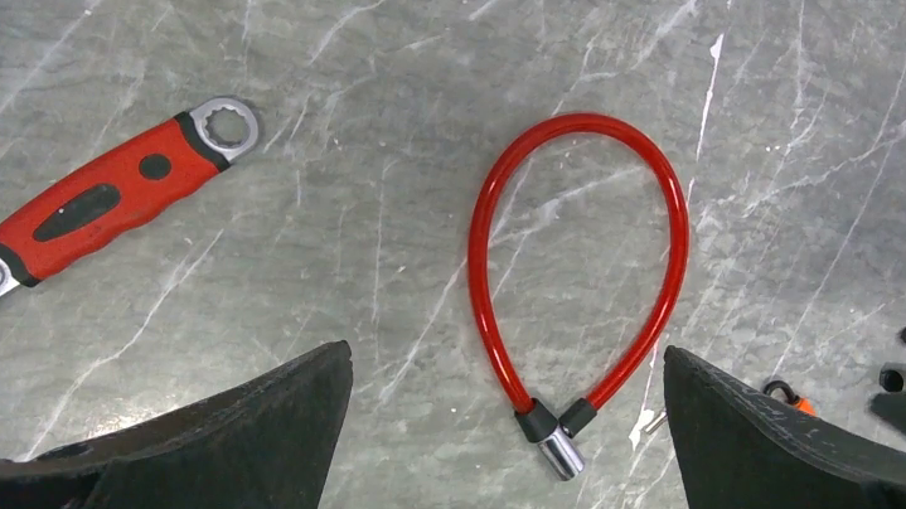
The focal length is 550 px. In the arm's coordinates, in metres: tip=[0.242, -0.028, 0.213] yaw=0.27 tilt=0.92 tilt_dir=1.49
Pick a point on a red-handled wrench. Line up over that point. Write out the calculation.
Red-handled wrench: at (121, 189)
Where the gripper would land: (382, 307)
Gap right in the picture ≈ -0.129 m
Gap up in the picture ≈ 0.062 m
Picture right, in the arm's axes = (cos(yaw), sin(yaw)) = (cos(0.27), sin(0.27)) = (0.964, 0.267)
Picture up, in the arm's axes = (-sin(yaw), cos(yaw)) = (-0.267, 0.964)
Move = gap right * picture right + gap up * picture up = -0.129 * (0.964, 0.267) + 0.062 * (-0.267, 0.964) = (-0.141, 0.025) m
New position = tip + move = (0.242, -0.028) + (-0.141, 0.025) = (0.101, -0.003) m
Distance to move = sqrt((-0.141)^2 + 0.025^2) = 0.143 m
Lined up to begin with (within 0.02 m)? 0.143 >= 0.02, so no
